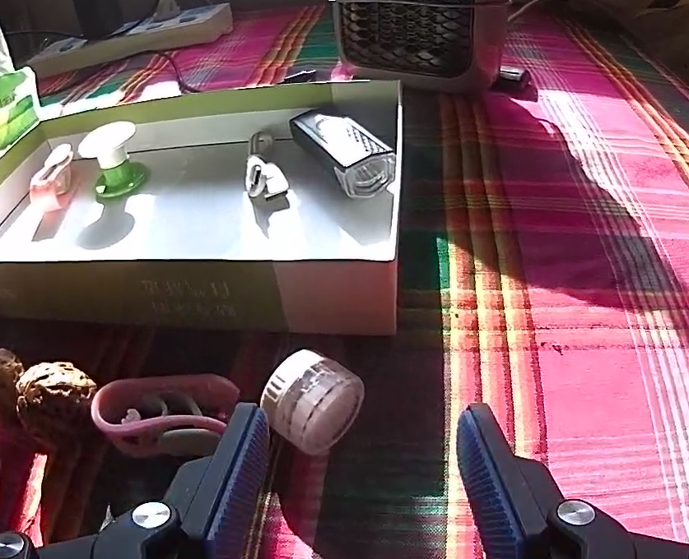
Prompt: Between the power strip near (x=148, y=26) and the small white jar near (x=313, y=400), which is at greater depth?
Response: the power strip

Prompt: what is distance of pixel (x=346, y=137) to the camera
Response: approx. 23.6 centimetres

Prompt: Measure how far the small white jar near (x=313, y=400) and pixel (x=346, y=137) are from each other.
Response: approx. 14.3 centimetres

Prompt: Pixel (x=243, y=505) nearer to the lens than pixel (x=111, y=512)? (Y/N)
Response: Y

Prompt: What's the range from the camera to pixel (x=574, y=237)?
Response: approx. 20.7 centimetres

